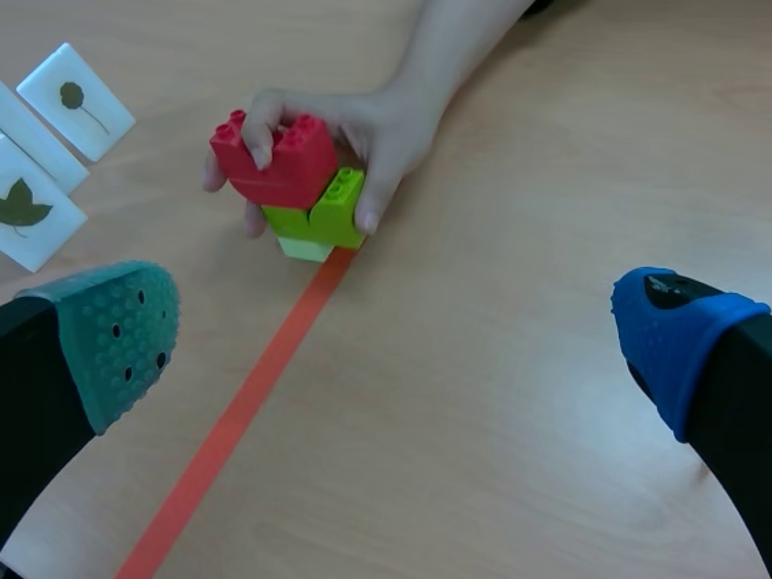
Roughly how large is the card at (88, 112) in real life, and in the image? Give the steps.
Physical size ~ 8.8 cm
Edges: (39, 64), (117, 141)
Size in the image = sqrt((117 - 39)**2 + (141 - 64)**2) = 110 px
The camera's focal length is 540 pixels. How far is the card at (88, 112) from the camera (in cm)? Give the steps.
Distance = focal length * physical size / size in the image = 540 * 8.8 / 110 = 43.2 cm
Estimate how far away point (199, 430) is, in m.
0.340
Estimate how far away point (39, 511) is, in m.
0.323
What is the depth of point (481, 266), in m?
0.385
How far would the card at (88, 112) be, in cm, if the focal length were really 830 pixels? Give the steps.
Distance = focal length * physical size / size in the image = 830 * 8.8 / 110 = 66.4 cm
